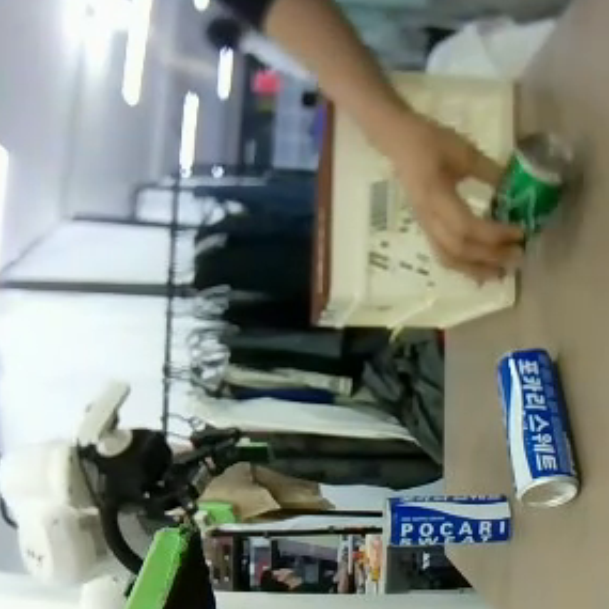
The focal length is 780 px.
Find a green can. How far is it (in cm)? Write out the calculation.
Pixel: (541, 167)
Edge pixels: (515, 223), (554, 138)
Apparent size = sqrt((554 - 515)^2 + (223 - 138)^2) = 94 px
Physical size: about 8.2 cm
Depth = focal length * physical size / apparent size = 780 * 8.2 / 94 = 68.0 cm
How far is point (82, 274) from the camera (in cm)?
237.4
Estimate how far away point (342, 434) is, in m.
2.031
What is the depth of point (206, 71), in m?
4.679
